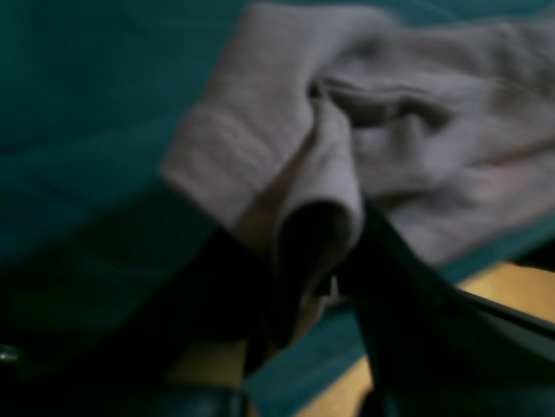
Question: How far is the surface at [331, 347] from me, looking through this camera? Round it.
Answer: Approx. 19 cm

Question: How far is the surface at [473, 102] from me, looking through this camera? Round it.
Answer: Approx. 18 cm

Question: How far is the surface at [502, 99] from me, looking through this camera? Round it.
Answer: Approx. 19 cm

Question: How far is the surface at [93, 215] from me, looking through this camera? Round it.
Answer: Approx. 17 cm

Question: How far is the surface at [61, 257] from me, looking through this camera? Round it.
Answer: Approx. 16 cm

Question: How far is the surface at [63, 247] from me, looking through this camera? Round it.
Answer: Approx. 16 cm

